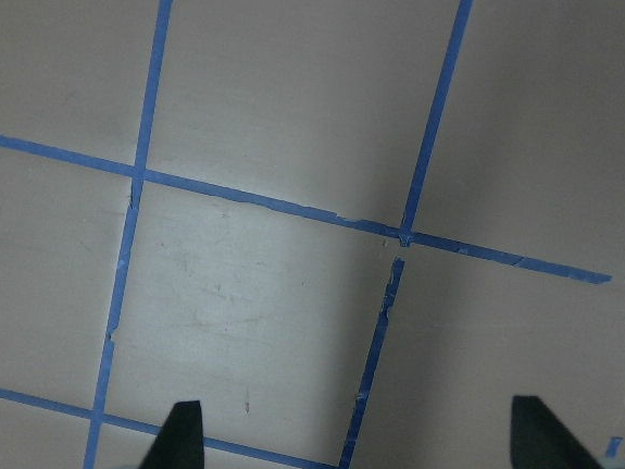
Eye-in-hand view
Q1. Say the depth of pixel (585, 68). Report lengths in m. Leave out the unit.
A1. 0.410

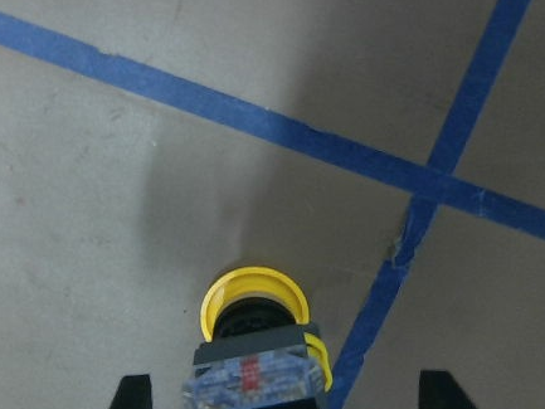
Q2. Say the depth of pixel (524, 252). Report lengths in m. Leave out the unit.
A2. 0.213

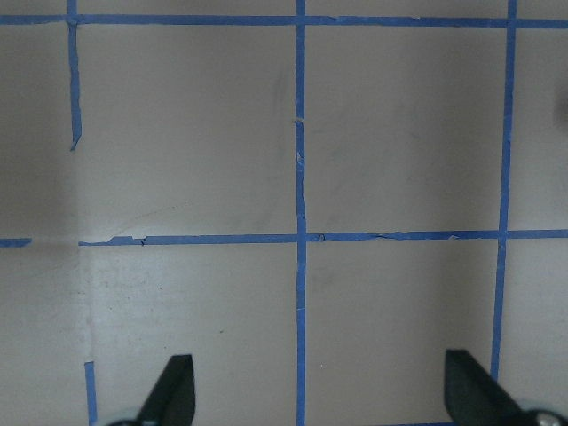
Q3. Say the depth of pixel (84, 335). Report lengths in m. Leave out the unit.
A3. 0.471

